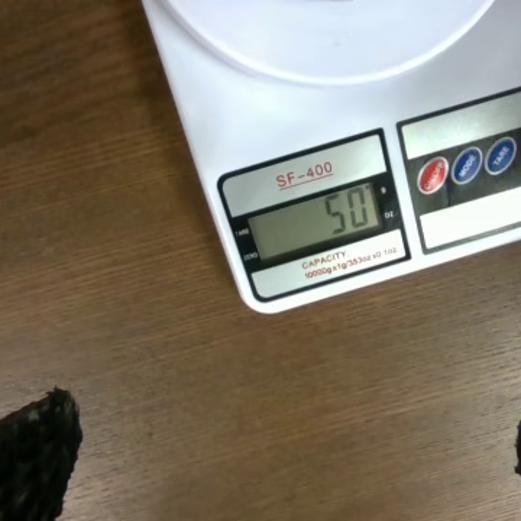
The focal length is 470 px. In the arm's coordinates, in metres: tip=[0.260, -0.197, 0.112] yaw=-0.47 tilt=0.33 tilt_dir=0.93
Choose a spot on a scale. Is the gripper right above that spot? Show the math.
Scale: at (379, 113)
Where the gripper would land: (291, 307)
Error right in the picture ≈ 0.033 m
Error up in the picture ≈ 0.080 m
Picture right, in the arm's axes = (cos(yaw), sin(yaw)) = (cos(-0.47), sin(-0.47)) = (0.892, -0.453)
Picture up, in the arm's axes = (-sin(yaw), cos(yaw)) = (0.453, 0.892)
Move = error right · picture right + error up · picture up = 0.033 · (0.892, -0.453) + 0.080 · (0.453, 0.892) = (0.066, 0.056) m
Goal = tip + move = (0.260, -0.197) + (0.066, 0.056) = (0.326, -0.141) m
Distance to move = √(0.066² + 0.056²) = 0.087 m
Lined up (within 0.02 m)? 0.087 ≥ 0.02, so no
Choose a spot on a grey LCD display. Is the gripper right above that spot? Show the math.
Grey LCD display: at (337, 214)
Where the gripper would land: (291, 307)
Error right in the picture ≈ 0.019 m
Error up in the picture ≈ 0.040 m
Picture right, in the arm's axes = (cos(yaw), sin(yaw)) = (cos(-0.47), sin(-0.47)) = (0.892, -0.453)
Picture up, in the arm's axes = (-sin(yaw), cos(yaw)) = (0.453, 0.892)
Move = error right · picture right + error up · picture up = 0.019 · (0.892, -0.453) + 0.040 · (0.453, 0.892) = (0.035, 0.027) m
Goal = tip + move = (0.260, -0.197) + (0.035, 0.027) = (0.295, -0.170) m
Distance to move = √(0.035² + 0.027²) = 0.044 m
Lined up (within 0.02 m)? 0.044 ≥ 0.02, so no
